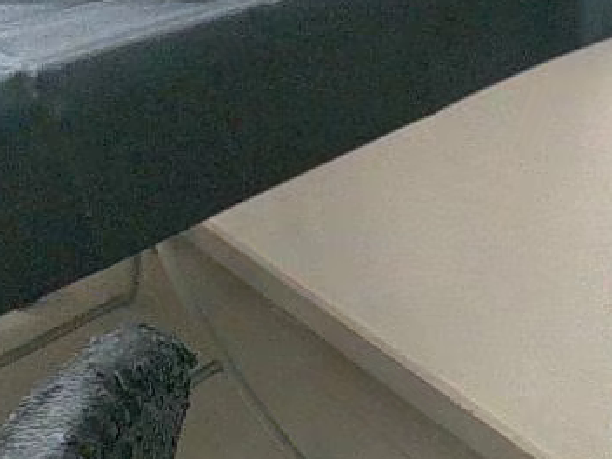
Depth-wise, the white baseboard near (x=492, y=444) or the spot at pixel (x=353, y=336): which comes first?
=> the white baseboard near (x=492, y=444)
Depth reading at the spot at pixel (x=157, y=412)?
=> around 8.6 cm
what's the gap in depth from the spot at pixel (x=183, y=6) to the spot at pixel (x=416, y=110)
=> around 8.3 cm
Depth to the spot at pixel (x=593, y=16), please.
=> around 52.7 cm
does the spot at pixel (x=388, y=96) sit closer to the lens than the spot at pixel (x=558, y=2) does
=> yes
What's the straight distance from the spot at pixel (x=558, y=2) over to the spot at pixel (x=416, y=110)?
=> around 16.1 cm
